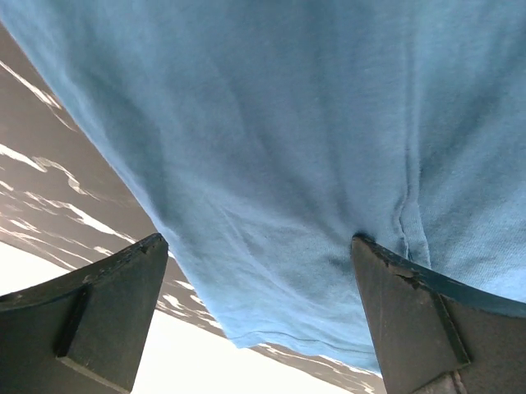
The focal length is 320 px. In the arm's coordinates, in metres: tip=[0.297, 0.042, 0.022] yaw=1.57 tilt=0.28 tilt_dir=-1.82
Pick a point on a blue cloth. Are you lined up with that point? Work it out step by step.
Blue cloth: pixel (274, 130)
Going straight down, the gripper lands at: (264, 229)
Offset right in the picture ≈ 0.002 m
Offset up in the picture ≈ 0.053 m
Picture right, in the arm's axes = (cos(yaw), sin(yaw)) = (cos(1.57), sin(1.57)) = (0.001, 1.000)
Picture up, in the arm's axes = (-sin(yaw), cos(yaw)) = (-1.000, 0.001)
Move = offset right · picture right + offset up · picture up = 0.002 · (0.001, 1.000) + 0.053 · (-1.000, 0.001) = (-0.053, 0.002) m
Target = tip + move = (0.297, 0.042) + (-0.053, 0.002) = (0.244, 0.044) m
Distance to move = √((-0.053)² + 0.002²) = 0.053 m
Lined up (within 0.02 m)? 0.053 ≥ 0.02, so no
